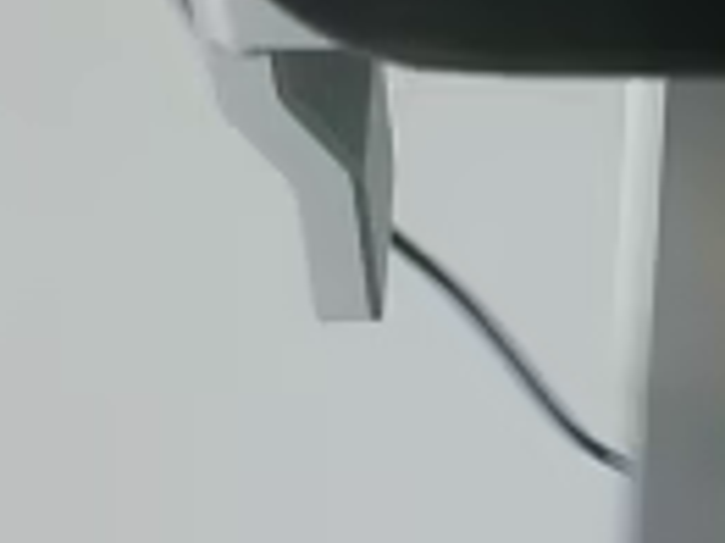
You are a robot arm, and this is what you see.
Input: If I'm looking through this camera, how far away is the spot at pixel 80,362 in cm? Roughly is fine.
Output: 43
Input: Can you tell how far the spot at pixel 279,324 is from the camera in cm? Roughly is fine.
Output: 42
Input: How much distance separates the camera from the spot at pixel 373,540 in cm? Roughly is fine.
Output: 40
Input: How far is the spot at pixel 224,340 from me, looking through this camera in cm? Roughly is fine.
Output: 42
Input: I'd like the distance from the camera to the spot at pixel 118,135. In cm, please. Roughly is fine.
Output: 45
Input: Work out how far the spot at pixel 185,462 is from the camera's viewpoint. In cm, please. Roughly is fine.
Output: 42
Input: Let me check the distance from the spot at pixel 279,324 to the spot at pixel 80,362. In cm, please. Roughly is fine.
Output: 5
